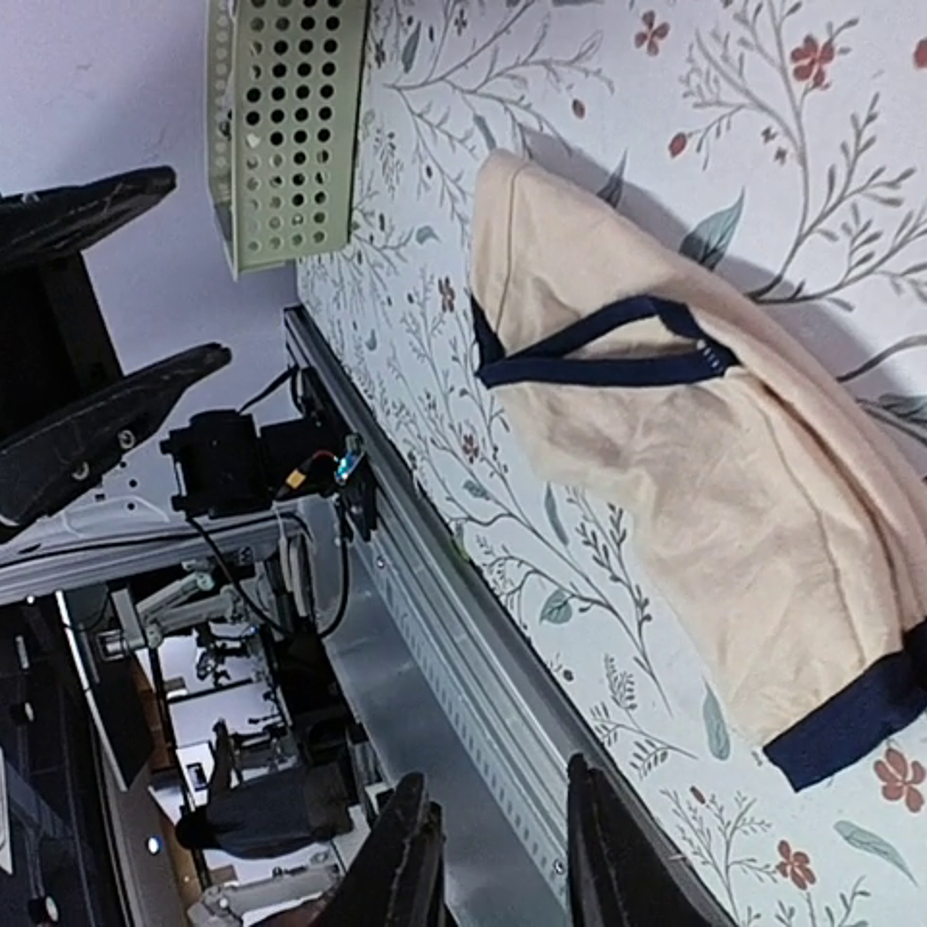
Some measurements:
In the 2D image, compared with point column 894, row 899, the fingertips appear higher.
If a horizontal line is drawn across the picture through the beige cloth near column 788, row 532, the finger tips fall below it.
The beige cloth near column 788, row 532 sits 0.09 metres from the gripper's fingertips.
